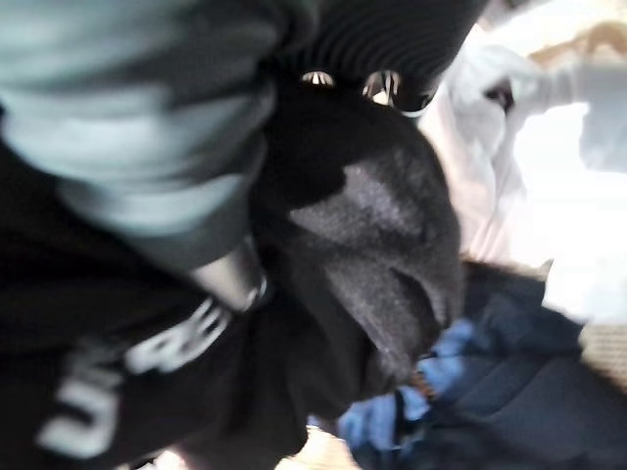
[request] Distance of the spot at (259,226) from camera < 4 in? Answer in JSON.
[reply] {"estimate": true}
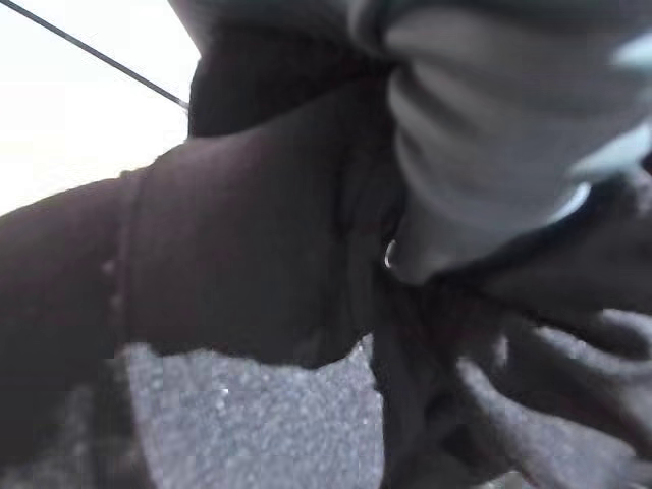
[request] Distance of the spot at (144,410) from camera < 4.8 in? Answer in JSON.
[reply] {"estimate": true}
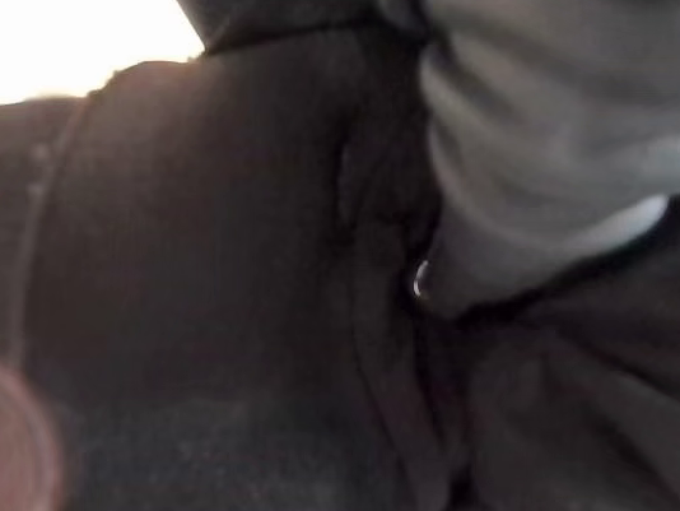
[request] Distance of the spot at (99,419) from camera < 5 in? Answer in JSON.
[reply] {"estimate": true}
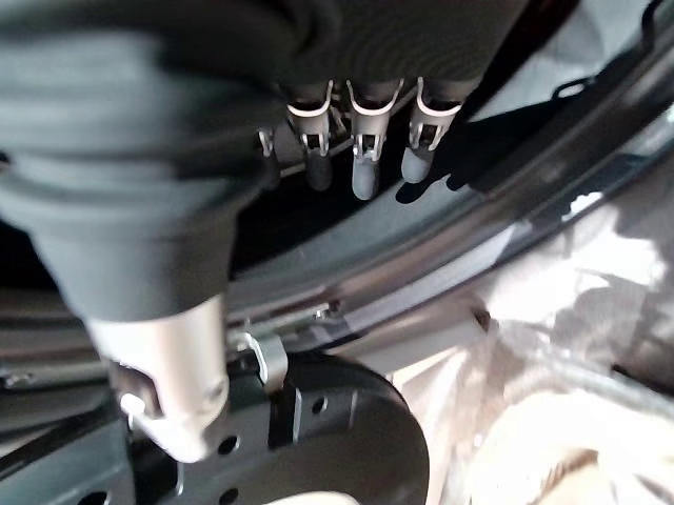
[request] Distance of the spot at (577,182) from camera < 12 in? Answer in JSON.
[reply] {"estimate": true}
